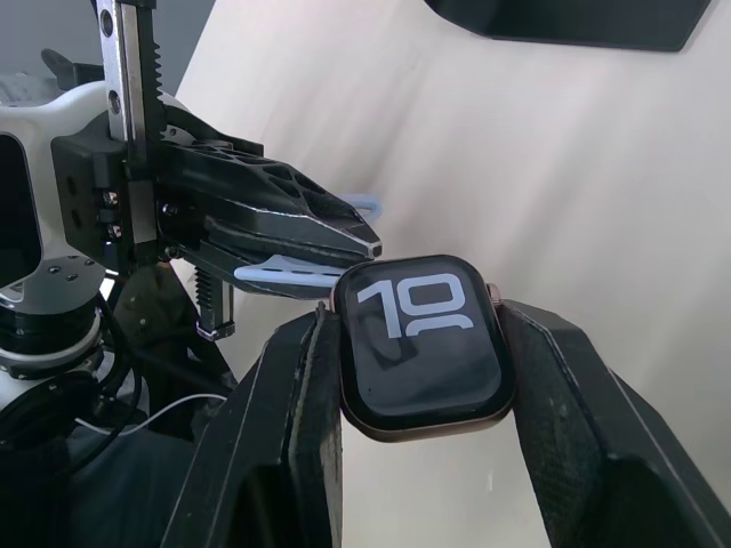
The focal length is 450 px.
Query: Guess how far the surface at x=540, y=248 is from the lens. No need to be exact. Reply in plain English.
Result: Measured from the camera, the surface at x=540, y=248 is 7 in away.
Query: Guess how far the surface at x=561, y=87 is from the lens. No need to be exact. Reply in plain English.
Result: Measured from the camera, the surface at x=561, y=87 is 7 in away.
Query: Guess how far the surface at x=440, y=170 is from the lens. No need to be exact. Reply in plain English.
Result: Measured from the camera, the surface at x=440, y=170 is 9 in away.
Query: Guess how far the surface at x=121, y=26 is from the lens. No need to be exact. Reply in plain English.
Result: Measured from the camera, the surface at x=121, y=26 is 5 in away.
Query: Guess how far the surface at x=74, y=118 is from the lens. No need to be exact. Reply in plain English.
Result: Measured from the camera, the surface at x=74, y=118 is 6 in away.
